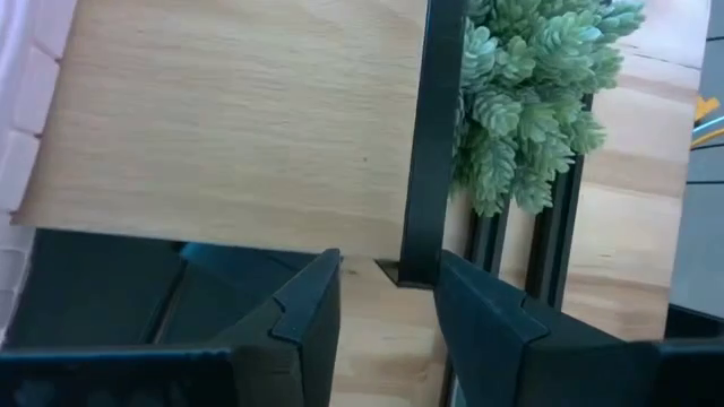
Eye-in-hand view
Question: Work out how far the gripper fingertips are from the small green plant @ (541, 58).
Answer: 11.7 cm, roughly.

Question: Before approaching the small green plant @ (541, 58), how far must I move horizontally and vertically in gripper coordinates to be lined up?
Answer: It's 6.8 cm right and 5.9 cm up.

